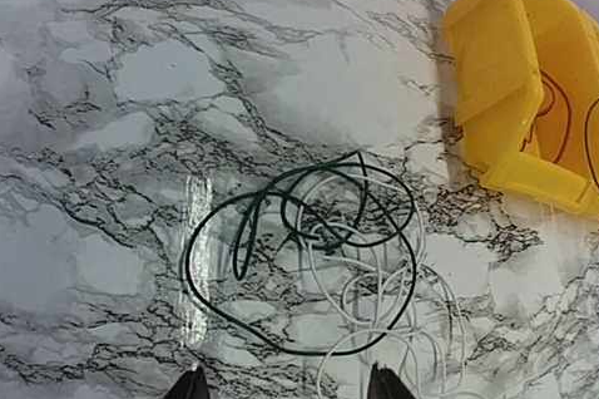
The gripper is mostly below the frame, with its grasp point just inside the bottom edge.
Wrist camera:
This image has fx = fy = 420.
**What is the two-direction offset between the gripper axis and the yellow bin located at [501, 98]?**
right: 137 millimeters, up: 28 millimeters

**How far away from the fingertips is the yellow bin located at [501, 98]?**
approx 226 millimeters

